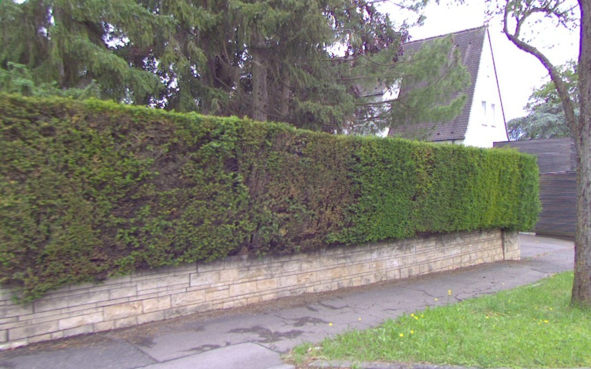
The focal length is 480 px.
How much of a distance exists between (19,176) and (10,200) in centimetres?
24

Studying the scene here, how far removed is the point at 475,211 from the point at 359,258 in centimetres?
320

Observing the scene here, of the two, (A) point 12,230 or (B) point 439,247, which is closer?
(A) point 12,230

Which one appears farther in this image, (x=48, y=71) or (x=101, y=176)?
(x=48, y=71)

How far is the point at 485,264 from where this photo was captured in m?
10.4

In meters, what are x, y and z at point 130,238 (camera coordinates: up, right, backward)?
(-0.58, -1.84, -5.24)

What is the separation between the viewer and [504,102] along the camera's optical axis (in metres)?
30.7

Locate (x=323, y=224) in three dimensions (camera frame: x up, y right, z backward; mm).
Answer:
(-562, 404, -6896)

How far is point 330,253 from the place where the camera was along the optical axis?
7.36m

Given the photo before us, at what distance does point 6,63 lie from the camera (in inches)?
255

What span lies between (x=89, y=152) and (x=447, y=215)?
6.62 metres

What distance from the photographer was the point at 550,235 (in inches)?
653

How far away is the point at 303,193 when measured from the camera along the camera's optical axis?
6.81m

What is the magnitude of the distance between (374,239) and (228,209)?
290cm

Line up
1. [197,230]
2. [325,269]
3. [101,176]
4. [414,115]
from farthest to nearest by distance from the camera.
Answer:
[414,115], [325,269], [197,230], [101,176]

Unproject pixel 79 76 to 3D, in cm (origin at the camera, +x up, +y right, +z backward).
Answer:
(145, -300, -655)

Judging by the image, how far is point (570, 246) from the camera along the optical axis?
14.5m

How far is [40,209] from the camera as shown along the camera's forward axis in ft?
14.2

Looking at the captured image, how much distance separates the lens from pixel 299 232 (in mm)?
6628

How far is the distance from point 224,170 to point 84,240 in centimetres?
177

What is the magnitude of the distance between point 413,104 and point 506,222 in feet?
16.0

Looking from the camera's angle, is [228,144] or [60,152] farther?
[228,144]

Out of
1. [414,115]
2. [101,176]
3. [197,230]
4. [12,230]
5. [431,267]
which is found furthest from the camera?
[414,115]
